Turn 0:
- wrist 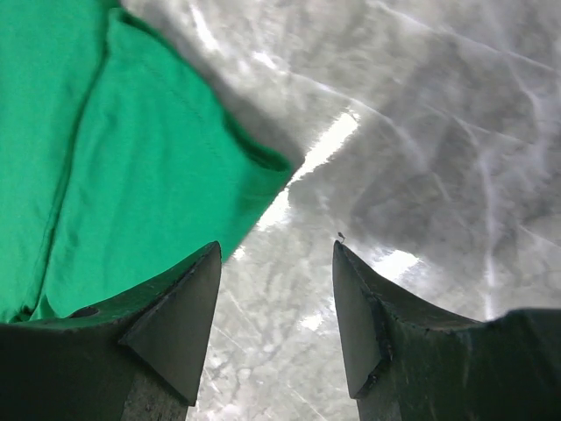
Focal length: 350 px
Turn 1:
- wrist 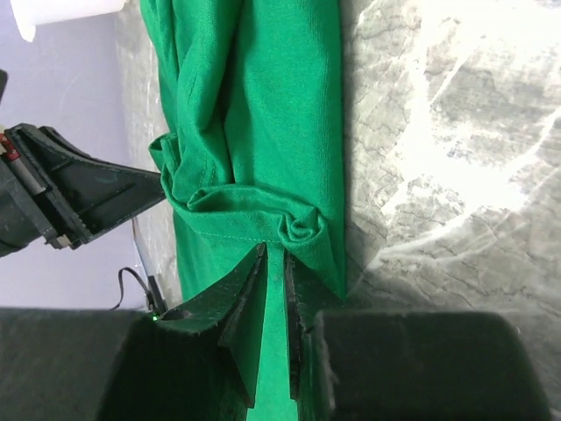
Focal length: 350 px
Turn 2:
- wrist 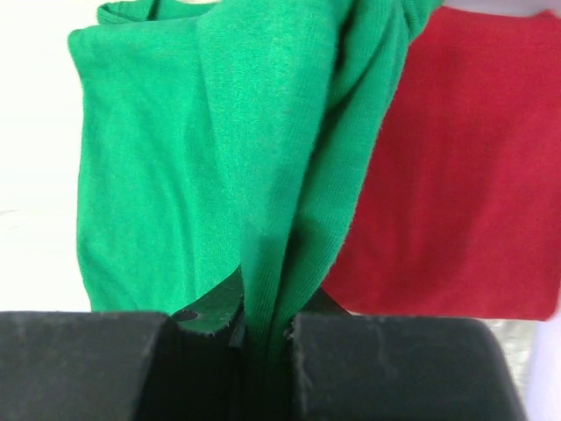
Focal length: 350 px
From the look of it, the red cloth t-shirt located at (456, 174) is 23 centimeters from the camera.
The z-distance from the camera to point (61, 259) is 23 centimeters.
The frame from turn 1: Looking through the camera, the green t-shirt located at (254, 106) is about 15 centimeters away.
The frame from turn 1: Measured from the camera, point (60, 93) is 58 centimeters away.
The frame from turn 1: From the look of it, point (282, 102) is 13 centimeters from the camera.
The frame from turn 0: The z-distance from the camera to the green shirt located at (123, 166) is 21 centimeters.
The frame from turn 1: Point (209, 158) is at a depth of 18 centimeters.
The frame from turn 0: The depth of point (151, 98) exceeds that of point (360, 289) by 8 centimeters.
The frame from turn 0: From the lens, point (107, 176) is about 22 centimeters away.
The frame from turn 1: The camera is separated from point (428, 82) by 8 centimeters.
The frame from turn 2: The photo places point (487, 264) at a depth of 25 centimeters.
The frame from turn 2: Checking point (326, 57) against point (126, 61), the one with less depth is point (326, 57).
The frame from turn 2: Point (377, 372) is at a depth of 3 centimeters.
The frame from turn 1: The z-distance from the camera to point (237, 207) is 16 centimeters.
